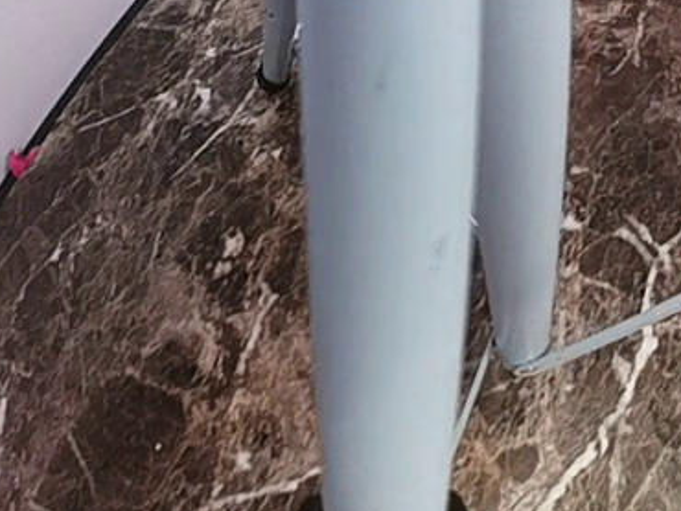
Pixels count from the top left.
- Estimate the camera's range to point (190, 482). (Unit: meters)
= 0.267
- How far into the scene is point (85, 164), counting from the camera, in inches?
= 14.4
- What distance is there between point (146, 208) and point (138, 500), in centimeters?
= 15.7
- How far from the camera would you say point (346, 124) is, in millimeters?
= 43
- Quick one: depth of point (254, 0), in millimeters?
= 403
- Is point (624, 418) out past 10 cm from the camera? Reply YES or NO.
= YES
